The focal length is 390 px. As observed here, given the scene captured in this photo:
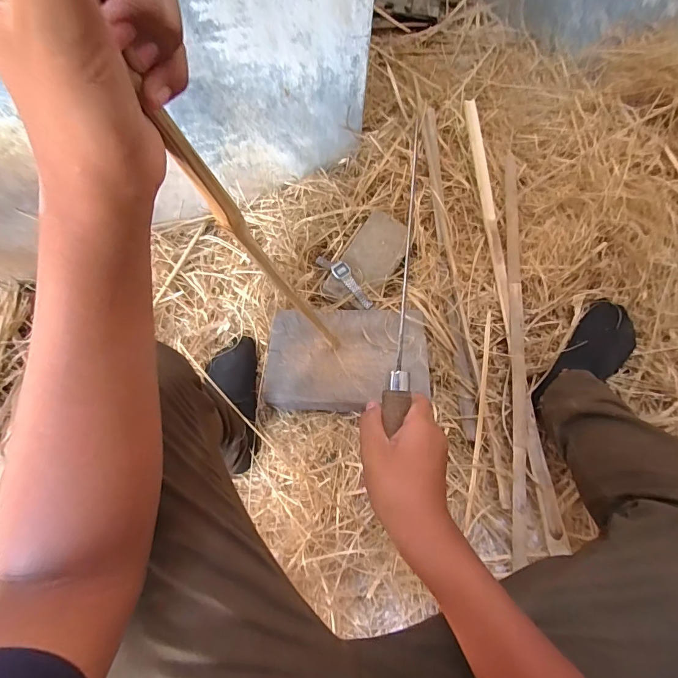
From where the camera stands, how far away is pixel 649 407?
2.274 feet

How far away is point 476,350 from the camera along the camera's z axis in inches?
28.80

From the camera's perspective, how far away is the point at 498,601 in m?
0.28

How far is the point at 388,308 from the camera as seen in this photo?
0.71 m

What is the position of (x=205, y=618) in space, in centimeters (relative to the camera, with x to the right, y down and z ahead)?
(-10.0, 21.0, 29.6)

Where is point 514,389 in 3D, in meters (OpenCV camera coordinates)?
(0.304, 0.087, 0.680)

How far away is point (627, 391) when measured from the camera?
0.70 m

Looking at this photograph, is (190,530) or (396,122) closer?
(190,530)

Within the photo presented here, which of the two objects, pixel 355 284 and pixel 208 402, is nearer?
pixel 208 402

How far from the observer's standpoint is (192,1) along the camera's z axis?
1.702 ft

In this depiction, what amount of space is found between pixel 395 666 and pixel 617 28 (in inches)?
45.14

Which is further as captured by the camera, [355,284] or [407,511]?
[355,284]

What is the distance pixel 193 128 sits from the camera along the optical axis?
672 millimetres

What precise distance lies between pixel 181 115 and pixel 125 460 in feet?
2.00

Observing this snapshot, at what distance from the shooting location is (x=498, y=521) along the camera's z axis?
67.6cm

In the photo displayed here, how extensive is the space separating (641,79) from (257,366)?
3.140ft

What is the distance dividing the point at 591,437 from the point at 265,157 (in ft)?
2.40

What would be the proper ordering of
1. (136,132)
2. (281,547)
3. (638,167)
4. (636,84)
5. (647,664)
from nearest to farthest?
(136,132)
(647,664)
(281,547)
(638,167)
(636,84)

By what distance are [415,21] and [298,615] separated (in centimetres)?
149.9

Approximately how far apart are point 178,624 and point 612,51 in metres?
1.17

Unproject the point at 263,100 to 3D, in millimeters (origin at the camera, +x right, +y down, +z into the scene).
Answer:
(-130, -410, 676)

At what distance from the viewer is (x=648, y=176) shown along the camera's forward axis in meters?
0.72

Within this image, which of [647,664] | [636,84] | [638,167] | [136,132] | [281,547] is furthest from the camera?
[636,84]
